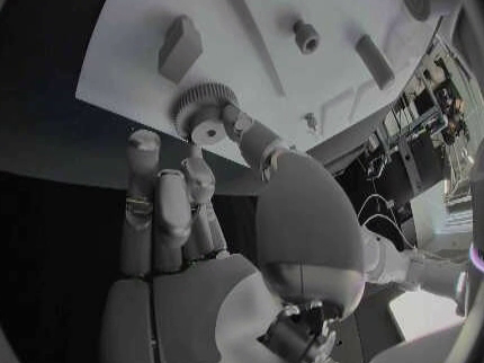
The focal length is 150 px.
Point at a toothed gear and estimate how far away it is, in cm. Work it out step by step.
Position in the image: (200, 96)
Edge pixels: (175, 122), (227, 87)
Span in pixels = √((227 − 175)² + (122 − 87)²) = 63 px
Real span ≈ 4.8 cm
Depth = focal length × real span ÷ span in pixels = 150 × 4.8 ÷ 63 = 11.4 cm
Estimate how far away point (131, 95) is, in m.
0.095
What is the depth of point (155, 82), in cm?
9.5
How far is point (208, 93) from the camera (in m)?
0.107
